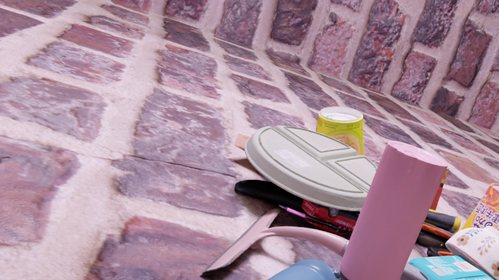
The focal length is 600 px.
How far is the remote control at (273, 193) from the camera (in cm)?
92.1
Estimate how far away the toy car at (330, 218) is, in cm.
88.7
